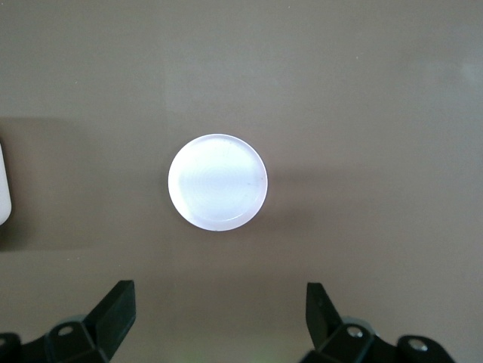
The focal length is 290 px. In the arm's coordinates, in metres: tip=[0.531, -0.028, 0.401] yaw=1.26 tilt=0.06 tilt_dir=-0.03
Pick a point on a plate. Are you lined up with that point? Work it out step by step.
Plate: at (216, 178)
Spot straight below the gripper: (231, 177)
Offset right in the picture ≈ -0.028 m
Offset up in the picture ≈ -0.002 m
Picture right, in the arm's axes = (cos(yaw), sin(yaw)) = (cos(1.26), sin(1.26)) = (0.306, 0.952)
Picture up, in the arm's axes = (-sin(yaw), cos(yaw)) = (-0.952, 0.306)
Move = offset right × picture right + offset up × picture up = -0.028 × (0.306, 0.952) + (-0.002) × (-0.952, 0.306) = (-0.007, -0.027) m
New position = tip + move = (0.531, -0.028) + (-0.007, -0.027) = (0.524, -0.055) m
Distance to move = √((-0.007)² + (-0.027)²) = 0.028 m
Lined up (within 0.02 m)? 0.028 ≥ 0.02, so no
